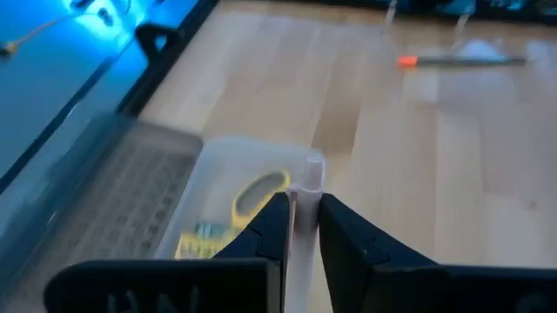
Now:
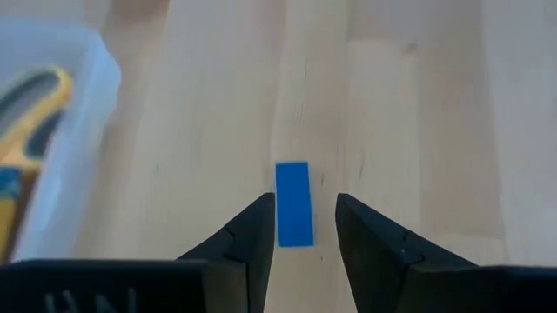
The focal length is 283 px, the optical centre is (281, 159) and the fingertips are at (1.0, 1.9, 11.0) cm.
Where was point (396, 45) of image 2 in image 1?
[522, 201]
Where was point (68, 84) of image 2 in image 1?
[289, 181]
